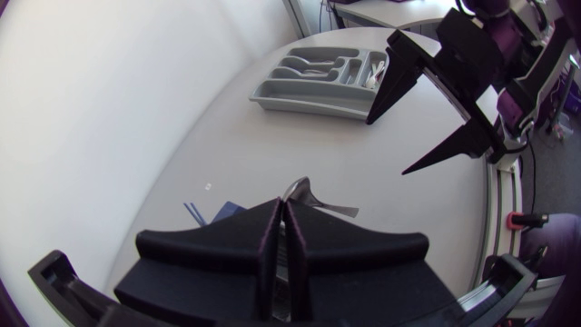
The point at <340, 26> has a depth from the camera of 122 cm.
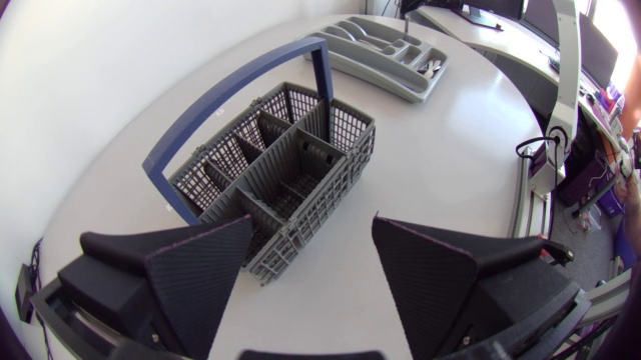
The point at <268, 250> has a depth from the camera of 20 cm.
